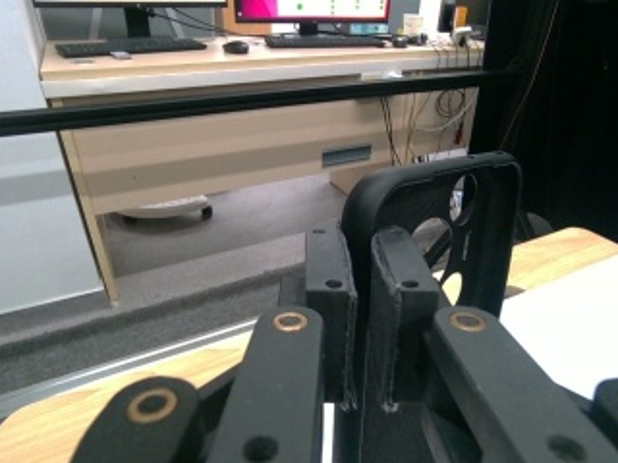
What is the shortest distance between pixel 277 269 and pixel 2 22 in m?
1.066

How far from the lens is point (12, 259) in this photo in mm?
1193

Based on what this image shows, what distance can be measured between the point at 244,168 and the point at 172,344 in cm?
61.1

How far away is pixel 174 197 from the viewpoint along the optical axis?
4.499ft

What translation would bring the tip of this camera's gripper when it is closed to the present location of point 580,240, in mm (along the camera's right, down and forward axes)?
(407, 6, 523)

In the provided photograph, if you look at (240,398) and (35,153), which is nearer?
(240,398)

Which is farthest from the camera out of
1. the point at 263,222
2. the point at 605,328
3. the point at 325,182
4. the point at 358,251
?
the point at 325,182

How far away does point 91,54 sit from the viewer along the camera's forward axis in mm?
1206

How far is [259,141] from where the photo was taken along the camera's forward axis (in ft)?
4.608

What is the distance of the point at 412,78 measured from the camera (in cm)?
115.4

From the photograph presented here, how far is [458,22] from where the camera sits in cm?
179.1

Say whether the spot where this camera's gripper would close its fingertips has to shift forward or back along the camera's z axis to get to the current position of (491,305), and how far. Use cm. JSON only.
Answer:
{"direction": "forward", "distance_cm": 6.5}

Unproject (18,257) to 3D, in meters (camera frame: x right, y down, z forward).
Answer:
(-0.833, 0.075, 1.198)

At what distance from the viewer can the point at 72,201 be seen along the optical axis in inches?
46.73

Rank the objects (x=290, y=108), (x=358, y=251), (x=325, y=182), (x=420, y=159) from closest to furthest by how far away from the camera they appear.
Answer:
(x=358, y=251) → (x=290, y=108) → (x=420, y=159) → (x=325, y=182)

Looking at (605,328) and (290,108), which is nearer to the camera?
(605,328)

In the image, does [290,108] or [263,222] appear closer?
[290,108]

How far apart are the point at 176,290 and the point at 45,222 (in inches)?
18.51

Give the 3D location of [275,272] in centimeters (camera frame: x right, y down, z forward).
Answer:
(-12.6, 15.6, 157.5)

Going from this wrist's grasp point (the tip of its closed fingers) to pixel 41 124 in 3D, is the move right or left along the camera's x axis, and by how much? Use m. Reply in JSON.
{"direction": "left", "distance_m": 0.529}

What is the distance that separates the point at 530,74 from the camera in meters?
1.299

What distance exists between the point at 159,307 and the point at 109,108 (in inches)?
29.57

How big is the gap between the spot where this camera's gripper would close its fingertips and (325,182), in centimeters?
216.5

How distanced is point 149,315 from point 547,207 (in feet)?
4.964

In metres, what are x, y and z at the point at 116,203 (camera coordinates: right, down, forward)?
(-0.591, -0.086, 1.290)

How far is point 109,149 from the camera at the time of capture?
1.203m

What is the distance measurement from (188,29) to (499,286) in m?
1.849
